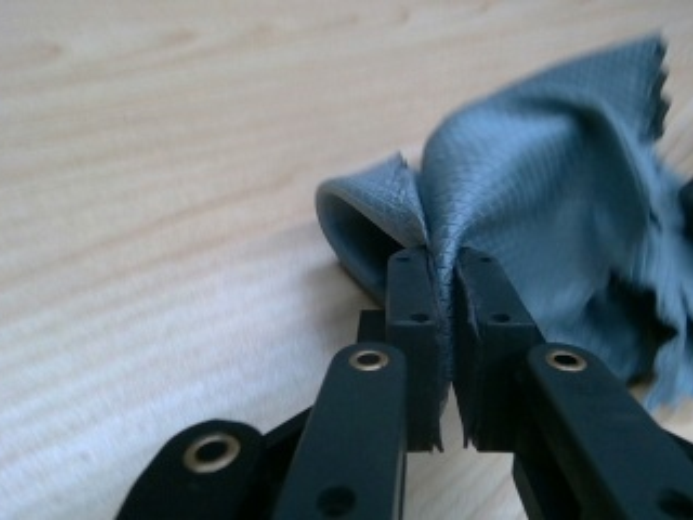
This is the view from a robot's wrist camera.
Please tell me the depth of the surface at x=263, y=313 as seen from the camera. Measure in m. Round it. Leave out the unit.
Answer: 0.13
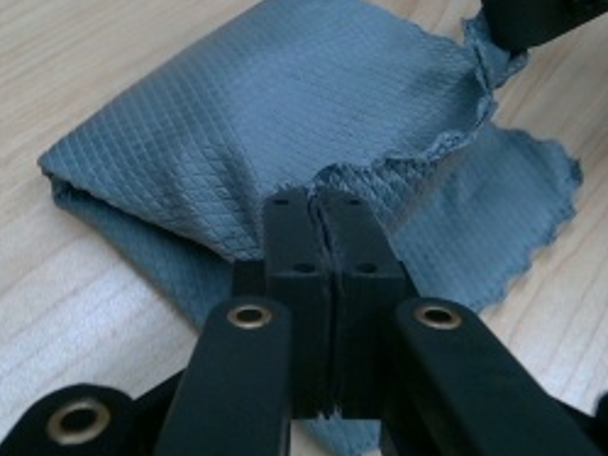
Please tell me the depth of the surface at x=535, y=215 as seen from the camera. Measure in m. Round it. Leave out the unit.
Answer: 0.17
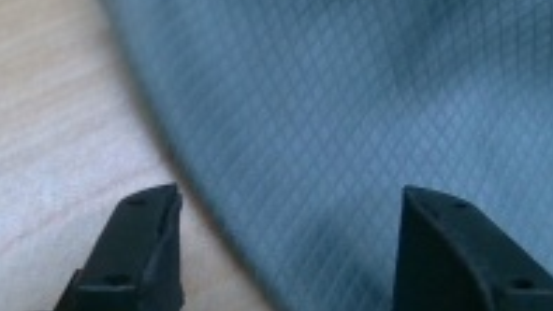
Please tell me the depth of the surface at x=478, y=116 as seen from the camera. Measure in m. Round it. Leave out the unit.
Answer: 0.13
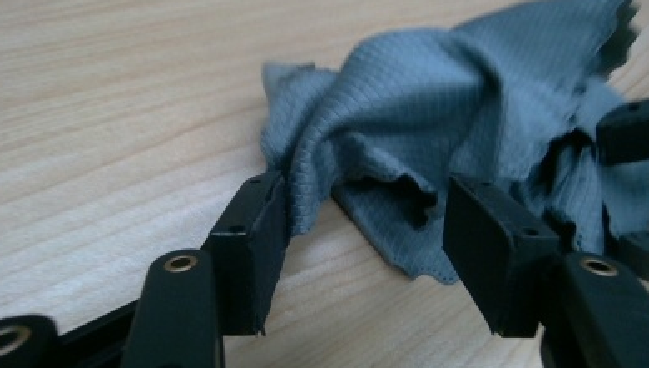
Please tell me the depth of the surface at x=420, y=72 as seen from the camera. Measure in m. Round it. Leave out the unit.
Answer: 0.09
